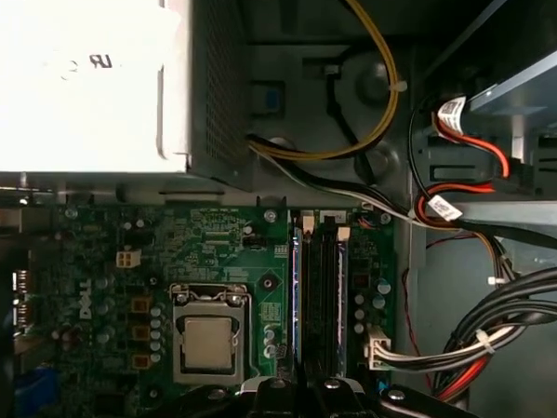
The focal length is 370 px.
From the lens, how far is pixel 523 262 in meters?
0.185

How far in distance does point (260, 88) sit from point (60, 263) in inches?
6.95

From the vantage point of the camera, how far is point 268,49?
247 mm

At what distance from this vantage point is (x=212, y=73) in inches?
4.76

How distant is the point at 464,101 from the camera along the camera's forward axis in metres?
0.171

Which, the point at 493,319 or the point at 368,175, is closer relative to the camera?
the point at 493,319

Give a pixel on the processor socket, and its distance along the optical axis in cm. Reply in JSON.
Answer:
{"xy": [207, 340], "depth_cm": 23.1}

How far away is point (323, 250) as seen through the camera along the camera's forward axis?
0.224m

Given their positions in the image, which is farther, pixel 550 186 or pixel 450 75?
pixel 550 186

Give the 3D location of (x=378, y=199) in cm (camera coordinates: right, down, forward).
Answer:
(6.2, -0.6, 22.7)

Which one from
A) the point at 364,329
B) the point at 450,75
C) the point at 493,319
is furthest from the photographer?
the point at 364,329

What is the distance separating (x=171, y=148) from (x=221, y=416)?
7.0 cm

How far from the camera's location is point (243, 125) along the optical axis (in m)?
0.201

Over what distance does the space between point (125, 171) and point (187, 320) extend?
0.521 ft

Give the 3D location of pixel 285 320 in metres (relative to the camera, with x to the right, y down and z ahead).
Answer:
(0.004, 0.072, 0.236)

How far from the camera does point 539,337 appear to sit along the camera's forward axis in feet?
0.826

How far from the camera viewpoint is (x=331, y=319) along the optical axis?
22.1 centimetres

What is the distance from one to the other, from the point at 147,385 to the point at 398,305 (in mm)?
174
